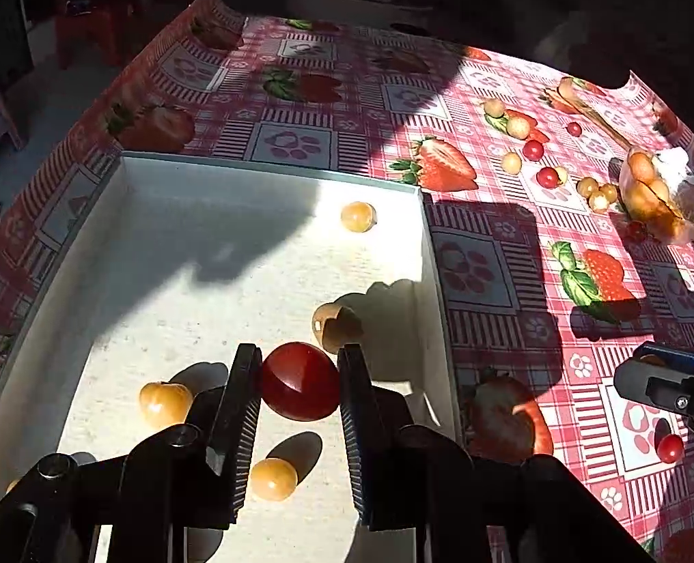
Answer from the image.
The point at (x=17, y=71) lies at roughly 130.5 cm from the camera.
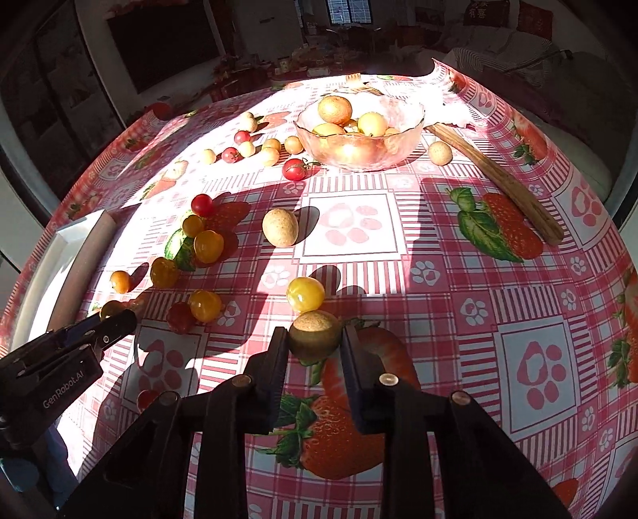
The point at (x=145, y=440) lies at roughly 4.5 cm from the camera.
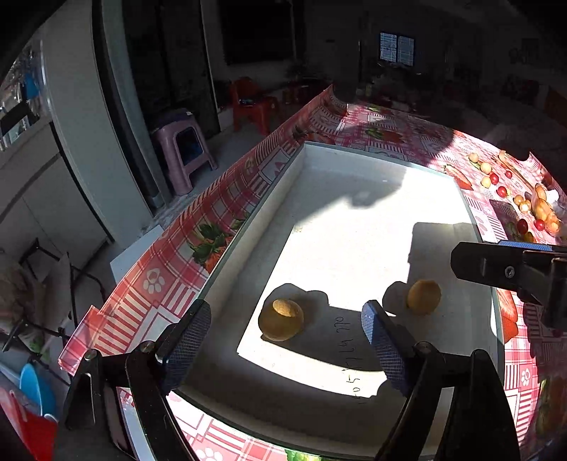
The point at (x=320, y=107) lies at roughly 44.2 cm from the camera.
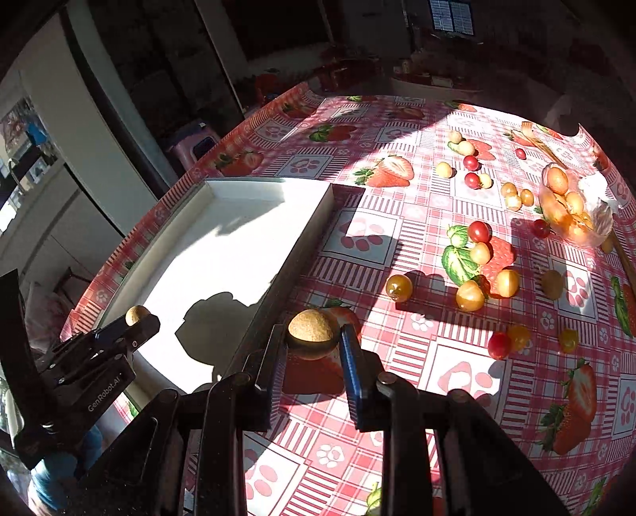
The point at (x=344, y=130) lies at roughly 40.9 cm from the camera.
